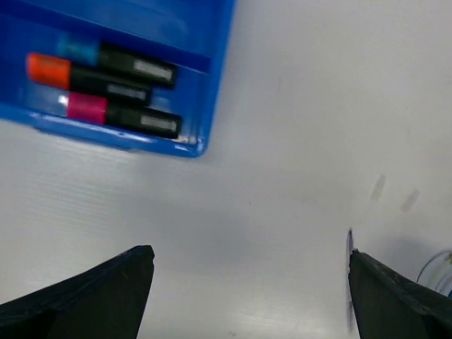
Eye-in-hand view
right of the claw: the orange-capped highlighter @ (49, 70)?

no

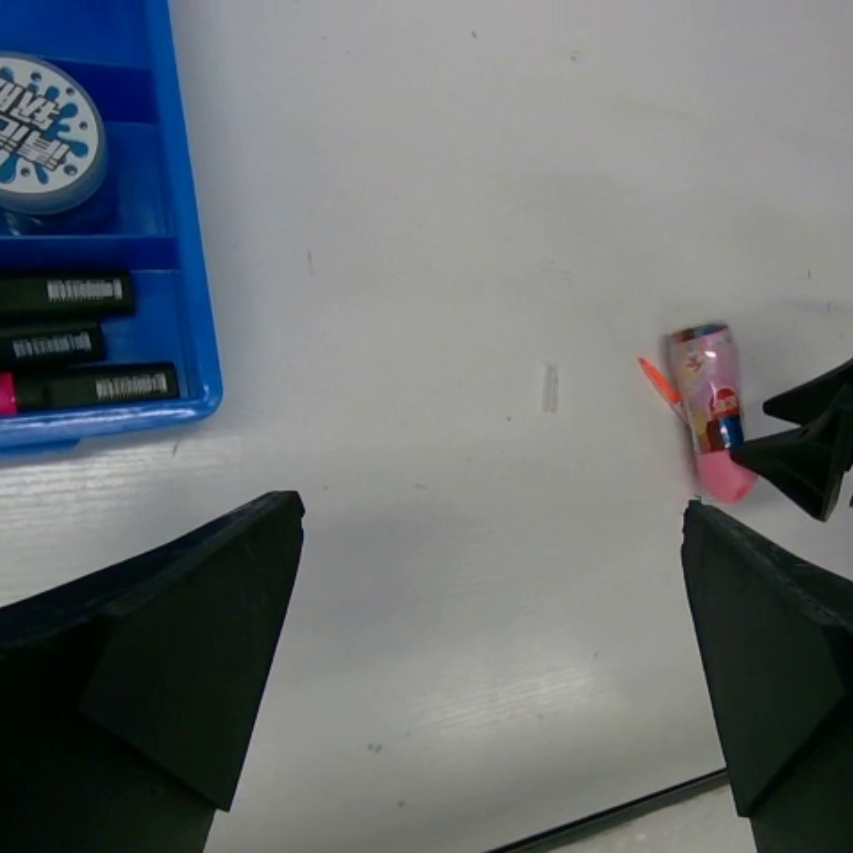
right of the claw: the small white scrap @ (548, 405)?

yes

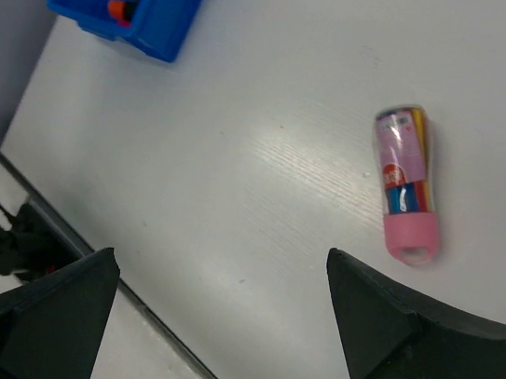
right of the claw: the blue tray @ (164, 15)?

no

